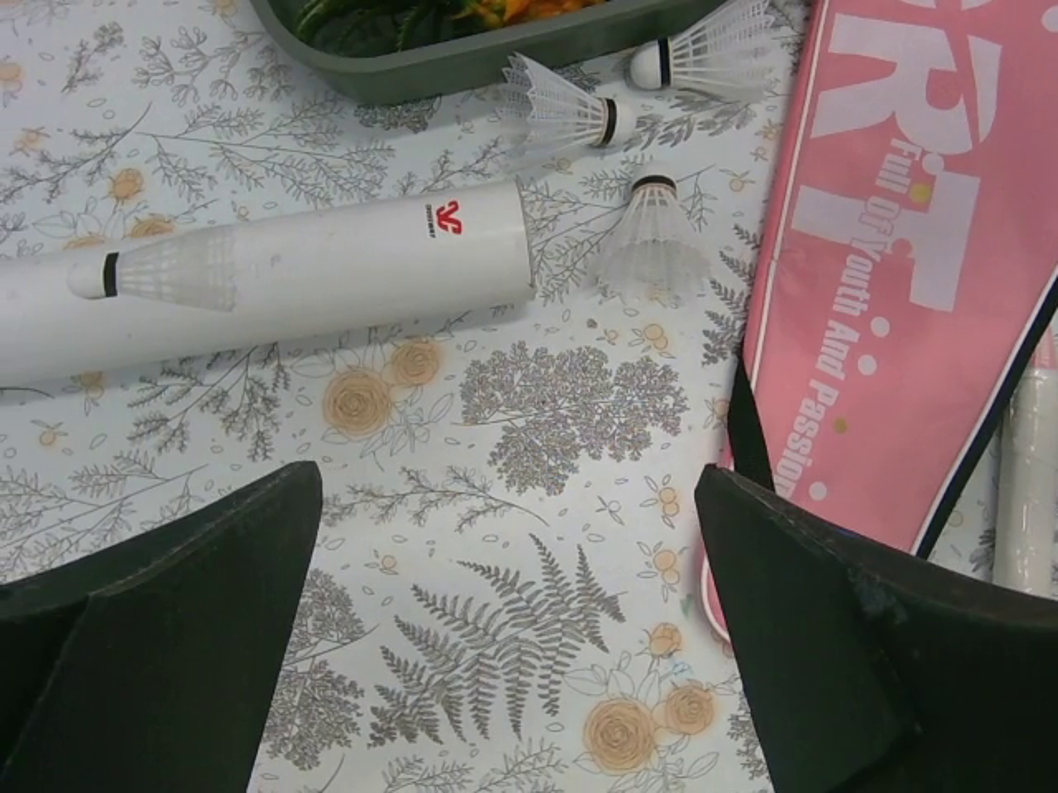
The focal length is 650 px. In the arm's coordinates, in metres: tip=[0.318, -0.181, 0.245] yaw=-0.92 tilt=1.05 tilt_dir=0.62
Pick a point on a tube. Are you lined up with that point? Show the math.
Tube: pixel (329, 263)
Going straight down, the gripper lands at: (494, 501)
Error right in the image ~ -0.084 m
Error up in the image ~ 0.114 m
Image right, in the arm's axes = (cos(yaw), sin(yaw)) = (cos(-0.92), sin(-0.92)) = (0.606, -0.796)
Image up, in the arm's axes = (-sin(yaw), cos(yaw)) = (0.796, 0.606)
Move = error right * image right + error up * image up = -0.084 * (0.606, -0.796) + 0.114 * (0.796, 0.606) = (0.040, 0.136) m
Target = tip + move = (0.318, -0.181) + (0.040, 0.136) = (0.358, -0.045) m
Distance to move = sqrt(0.040**2 + 0.136**2) = 0.142 m
Lined up (within 0.02 m)? 0.142 >= 0.02, so no
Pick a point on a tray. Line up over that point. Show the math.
Tray: pixel (430, 75)
Going straight down, the gripper lands at: (494, 501)
Error right in the image ~ -0.040 m
Error up in the image ~ 0.236 m
Image right, in the arm's axes = (cos(yaw), sin(yaw)) = (cos(-0.92), sin(-0.92)) = (0.606, -0.796)
Image up, in the arm's axes = (-sin(yaw), cos(yaw)) = (0.796, 0.606)
Move = error right * image right + error up * image up = -0.040 * (0.606, -0.796) + 0.236 * (0.796, 0.606) = (0.164, 0.175) m
Target = tip + move = (0.318, -0.181) + (0.164, 0.175) = (0.482, -0.006) m
Distance to move = sqrt(0.164**2 + 0.175**2) = 0.240 m
Lined up before the move (within 0.02 m)? 0.240 >= 0.02, so no
